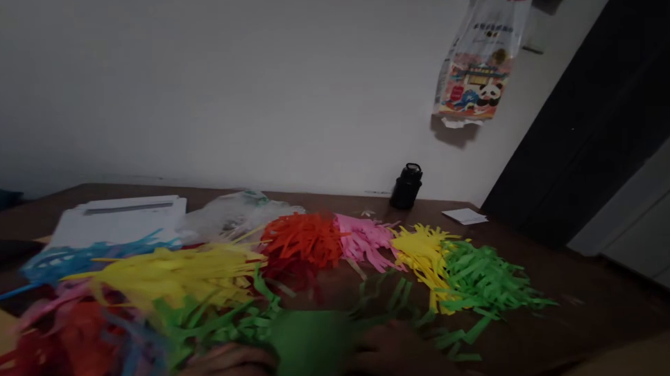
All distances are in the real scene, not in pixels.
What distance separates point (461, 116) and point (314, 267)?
689 mm

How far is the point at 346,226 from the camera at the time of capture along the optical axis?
506 millimetres

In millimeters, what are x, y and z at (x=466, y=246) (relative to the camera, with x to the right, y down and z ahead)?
(289, 172, 430)

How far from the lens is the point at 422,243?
0.495 metres

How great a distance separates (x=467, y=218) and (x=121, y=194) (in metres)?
2.761

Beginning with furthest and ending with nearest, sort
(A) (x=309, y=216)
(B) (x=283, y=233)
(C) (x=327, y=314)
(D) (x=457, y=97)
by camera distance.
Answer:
(D) (x=457, y=97)
(A) (x=309, y=216)
(B) (x=283, y=233)
(C) (x=327, y=314)

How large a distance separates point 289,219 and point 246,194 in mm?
134

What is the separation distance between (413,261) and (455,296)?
0.116m

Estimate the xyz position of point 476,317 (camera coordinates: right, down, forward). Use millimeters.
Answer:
(235, 289, 313)

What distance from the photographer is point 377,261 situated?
1.471 feet

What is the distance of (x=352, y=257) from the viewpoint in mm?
449

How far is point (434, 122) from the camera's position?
0.693m

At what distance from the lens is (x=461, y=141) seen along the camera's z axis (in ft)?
2.491

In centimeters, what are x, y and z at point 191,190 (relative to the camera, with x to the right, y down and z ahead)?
(-62.6, 2.1, 114.4)

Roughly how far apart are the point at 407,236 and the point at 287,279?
312 millimetres

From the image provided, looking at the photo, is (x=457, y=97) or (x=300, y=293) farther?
(x=457, y=97)

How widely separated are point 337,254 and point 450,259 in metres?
0.243

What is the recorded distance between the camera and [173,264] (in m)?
0.325

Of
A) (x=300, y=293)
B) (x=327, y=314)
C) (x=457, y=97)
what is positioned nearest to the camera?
(x=327, y=314)

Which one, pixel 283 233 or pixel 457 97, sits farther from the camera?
pixel 457 97

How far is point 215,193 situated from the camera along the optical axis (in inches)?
40.91

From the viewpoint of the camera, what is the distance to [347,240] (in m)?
0.477

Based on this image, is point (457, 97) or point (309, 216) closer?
point (309, 216)
